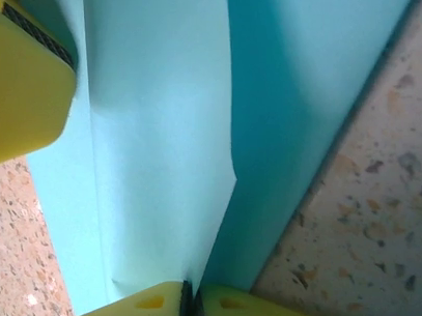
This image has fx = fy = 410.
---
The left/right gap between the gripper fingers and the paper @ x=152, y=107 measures 0.8 cm left.
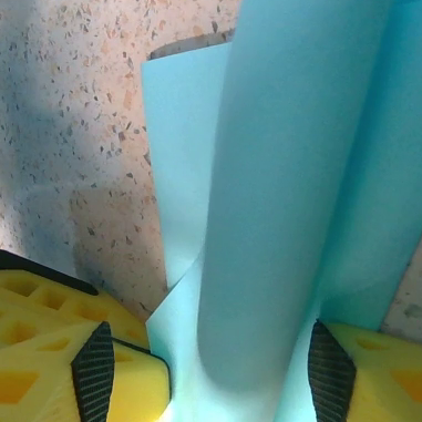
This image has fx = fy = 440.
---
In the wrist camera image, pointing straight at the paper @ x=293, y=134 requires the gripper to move up.
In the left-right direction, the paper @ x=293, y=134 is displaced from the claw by 1.4 cm right.
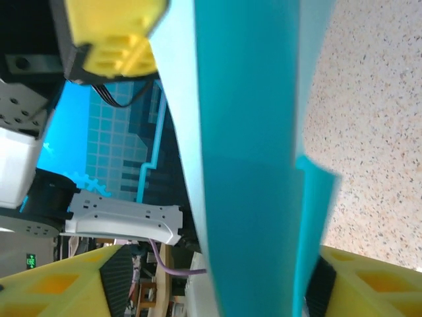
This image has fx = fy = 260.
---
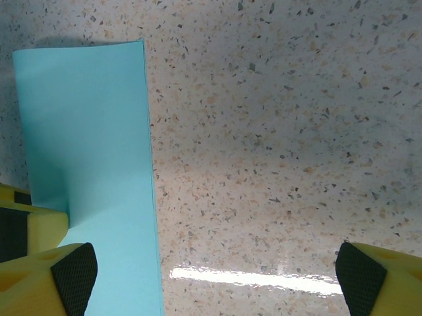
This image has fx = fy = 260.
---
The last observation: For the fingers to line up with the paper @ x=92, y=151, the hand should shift 8.3 cm left.
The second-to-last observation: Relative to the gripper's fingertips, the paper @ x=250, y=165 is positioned 0.7 cm right, 4.6 cm up and 1.6 cm back.
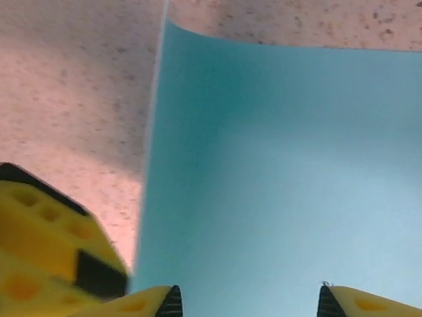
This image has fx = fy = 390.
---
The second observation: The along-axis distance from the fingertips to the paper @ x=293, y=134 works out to 0.6 cm.
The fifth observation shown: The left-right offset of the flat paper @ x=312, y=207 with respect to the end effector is 2.7 cm right.
